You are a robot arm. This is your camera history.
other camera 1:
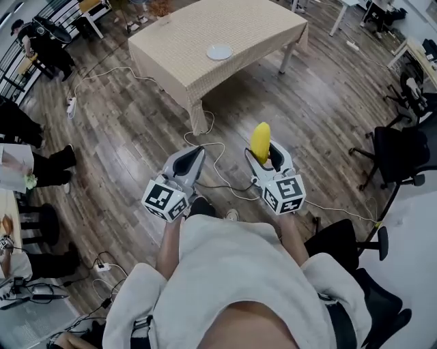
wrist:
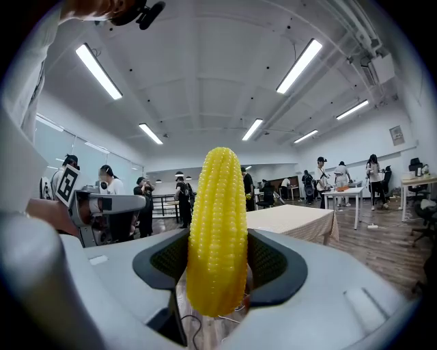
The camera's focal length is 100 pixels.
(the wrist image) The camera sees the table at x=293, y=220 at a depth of 0.8m.
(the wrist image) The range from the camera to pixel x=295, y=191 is 5.3m.
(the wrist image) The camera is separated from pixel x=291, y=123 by 3.4m.
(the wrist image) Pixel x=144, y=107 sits 2.3m from the camera.
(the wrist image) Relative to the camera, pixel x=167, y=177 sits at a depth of 5.5m.
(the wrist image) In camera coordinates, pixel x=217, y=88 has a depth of 2.3m.
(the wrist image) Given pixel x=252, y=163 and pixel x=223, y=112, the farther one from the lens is pixel x=252, y=163.
